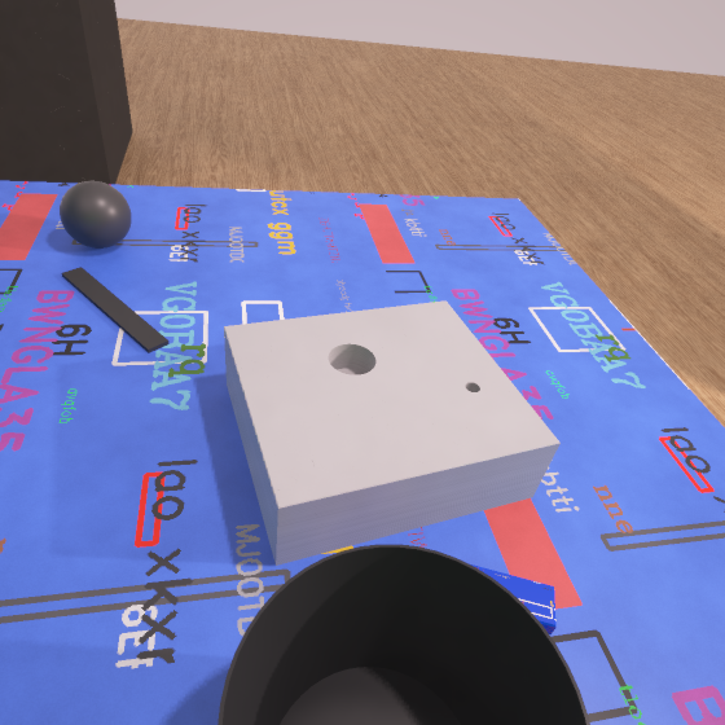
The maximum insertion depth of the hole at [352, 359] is 0.021 meters.
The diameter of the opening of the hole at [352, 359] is 0.030 meters.
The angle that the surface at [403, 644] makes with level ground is 81 degrees.
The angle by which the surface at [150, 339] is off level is 1 degree.
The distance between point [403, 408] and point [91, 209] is 0.323 meters.
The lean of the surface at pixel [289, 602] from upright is 7 degrees.
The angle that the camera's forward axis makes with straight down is 50 degrees.
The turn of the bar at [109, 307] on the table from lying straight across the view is 43 degrees.
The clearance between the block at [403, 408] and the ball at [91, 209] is 0.192 meters.
